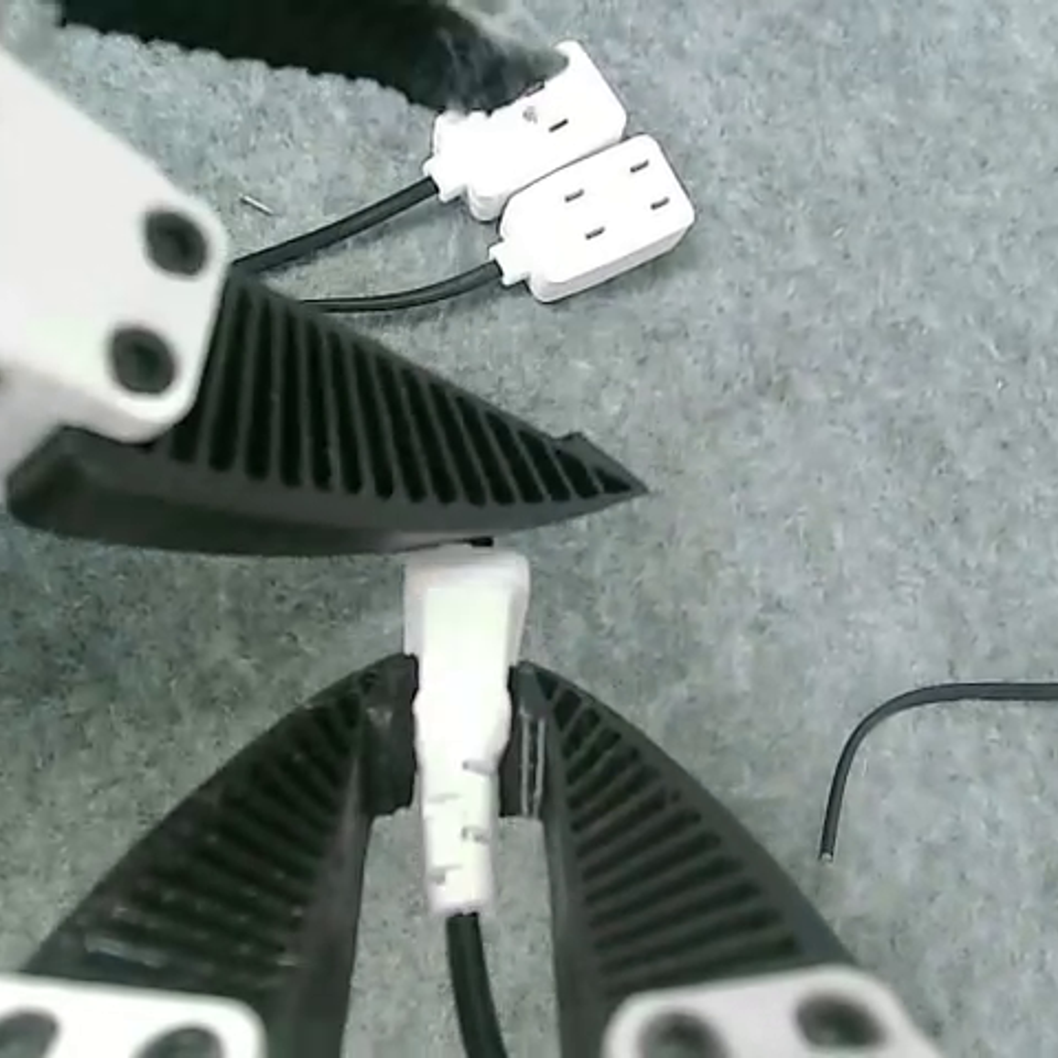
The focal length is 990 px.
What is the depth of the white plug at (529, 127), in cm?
27.9
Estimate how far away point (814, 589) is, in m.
0.29
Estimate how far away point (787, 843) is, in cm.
27.4
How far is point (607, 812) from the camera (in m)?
0.10
